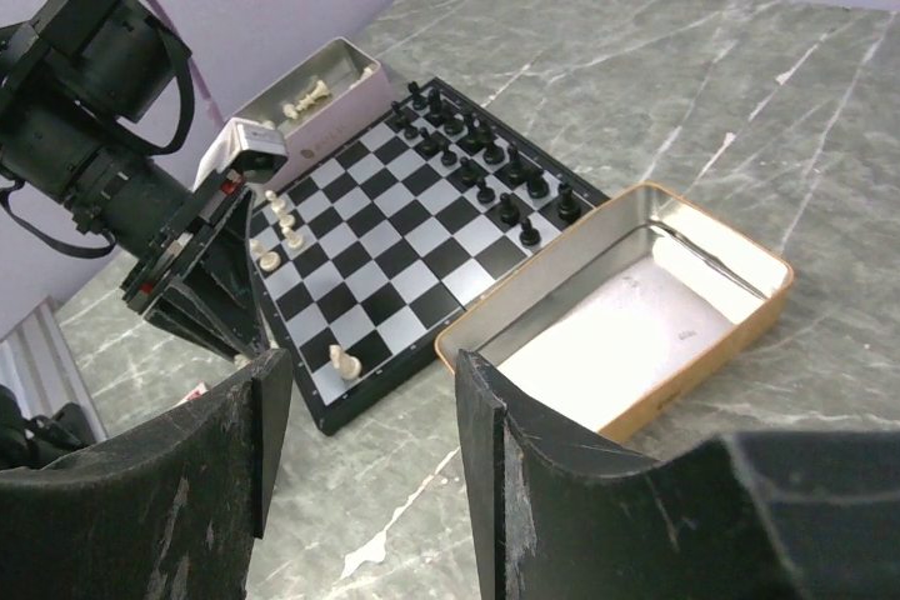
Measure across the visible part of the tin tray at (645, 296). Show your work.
Physical size ≈ 12.6 cm
Opposite edges: (557, 238), (681, 395)
Size in pixels = √((681 − 557)² + (395 − 238)²) = 200 px
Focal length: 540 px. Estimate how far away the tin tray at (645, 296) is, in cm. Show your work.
Distance = focal length × physical size ÷ size in pixels = 540 × 12.6 ÷ 200 = 34.0 cm
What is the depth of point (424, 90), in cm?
58.2
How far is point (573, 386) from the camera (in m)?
0.363
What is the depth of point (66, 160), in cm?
31.0
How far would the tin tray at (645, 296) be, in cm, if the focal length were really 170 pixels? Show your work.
Distance = focal length × physical size ÷ size in pixels = 170 × 12.6 ÷ 200 = 10.7 cm
